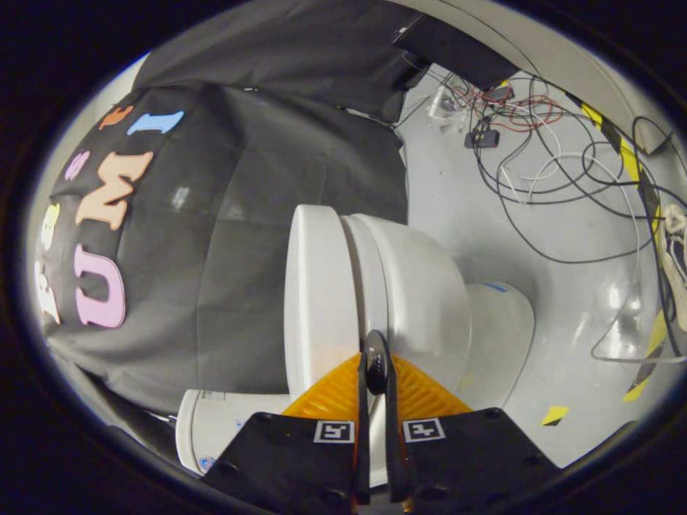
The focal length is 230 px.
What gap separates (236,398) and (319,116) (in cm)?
116.8

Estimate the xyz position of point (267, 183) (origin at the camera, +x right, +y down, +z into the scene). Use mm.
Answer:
(-265, -286, 732)

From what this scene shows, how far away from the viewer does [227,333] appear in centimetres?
59.9

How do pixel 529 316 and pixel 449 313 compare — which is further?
pixel 529 316

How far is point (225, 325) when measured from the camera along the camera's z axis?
1.977 ft

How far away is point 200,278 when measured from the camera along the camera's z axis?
0.603m

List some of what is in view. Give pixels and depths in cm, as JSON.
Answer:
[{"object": "glossy pale grey floor", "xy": [456, 214], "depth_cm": 58.0}]

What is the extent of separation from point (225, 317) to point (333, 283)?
0.606 m

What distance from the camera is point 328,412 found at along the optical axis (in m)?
0.075

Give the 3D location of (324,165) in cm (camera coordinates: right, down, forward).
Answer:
(-8.1, -39.6, 82.1)

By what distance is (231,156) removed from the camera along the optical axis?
695 millimetres

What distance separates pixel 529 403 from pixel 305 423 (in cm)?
46.7

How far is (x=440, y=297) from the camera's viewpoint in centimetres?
15.3

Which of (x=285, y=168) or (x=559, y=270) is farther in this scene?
(x=285, y=168)

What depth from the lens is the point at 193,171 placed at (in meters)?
0.630

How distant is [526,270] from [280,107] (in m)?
1.103

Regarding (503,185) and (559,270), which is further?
(503,185)

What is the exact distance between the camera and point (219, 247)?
25.23 inches
